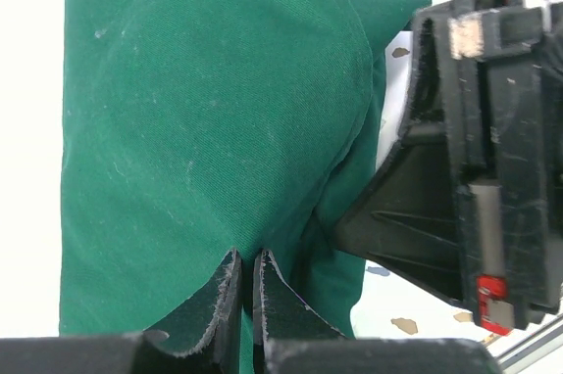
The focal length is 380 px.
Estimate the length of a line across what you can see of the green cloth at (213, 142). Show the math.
Actual size ≈ 17.3 cm
Endpoints: (64, 141), (375, 145)
Apparent size = sqrt((375 - 64)^2 + (145 - 141)^2) = 311 px
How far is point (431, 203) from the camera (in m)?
0.144
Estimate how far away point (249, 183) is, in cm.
14.0
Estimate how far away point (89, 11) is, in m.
0.190
